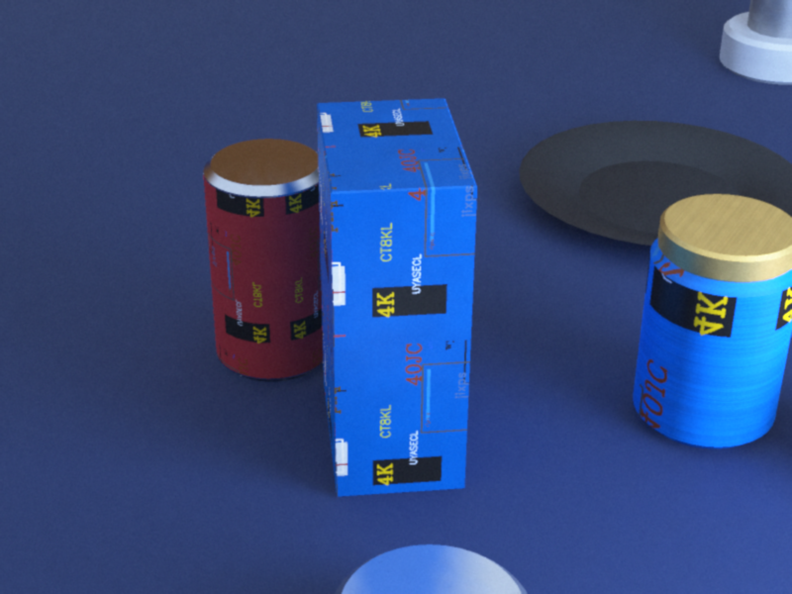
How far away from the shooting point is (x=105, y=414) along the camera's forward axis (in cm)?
73.0

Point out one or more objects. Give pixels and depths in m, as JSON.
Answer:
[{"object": "jar", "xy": [716, 321], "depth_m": 0.661}, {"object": "can", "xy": [265, 257], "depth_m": 0.712}]

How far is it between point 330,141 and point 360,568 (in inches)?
7.72

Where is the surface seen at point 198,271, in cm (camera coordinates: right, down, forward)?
(-12.6, -1.6, 86.2)

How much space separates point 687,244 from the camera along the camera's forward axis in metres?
0.657

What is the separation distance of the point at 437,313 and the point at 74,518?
8.05 inches

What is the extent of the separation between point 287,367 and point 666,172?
36.9 centimetres

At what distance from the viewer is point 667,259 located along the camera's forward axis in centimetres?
67.4

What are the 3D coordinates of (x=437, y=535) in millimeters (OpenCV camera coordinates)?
(20, 114, 648)

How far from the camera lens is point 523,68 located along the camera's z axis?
1.163 meters

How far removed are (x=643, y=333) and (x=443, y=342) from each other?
0.430 ft

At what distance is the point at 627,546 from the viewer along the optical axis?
0.642 m

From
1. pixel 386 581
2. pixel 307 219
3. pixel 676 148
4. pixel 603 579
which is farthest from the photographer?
pixel 676 148

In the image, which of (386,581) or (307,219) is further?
(307,219)

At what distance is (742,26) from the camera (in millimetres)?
1156

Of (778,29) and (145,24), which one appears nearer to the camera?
(778,29)

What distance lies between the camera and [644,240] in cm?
87.0

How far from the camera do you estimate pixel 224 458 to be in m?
0.697
